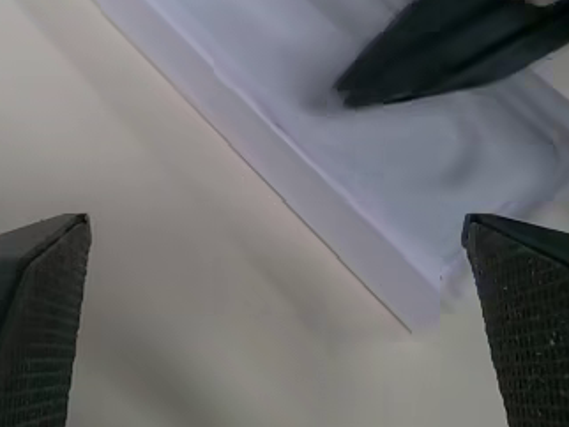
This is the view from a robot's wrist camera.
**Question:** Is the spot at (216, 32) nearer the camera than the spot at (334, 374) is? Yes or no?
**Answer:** No

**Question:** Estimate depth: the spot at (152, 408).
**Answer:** Approx. 15.2cm

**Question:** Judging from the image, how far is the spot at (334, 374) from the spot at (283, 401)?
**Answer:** Approx. 1.6cm

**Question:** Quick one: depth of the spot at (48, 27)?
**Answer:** Approx. 20.7cm

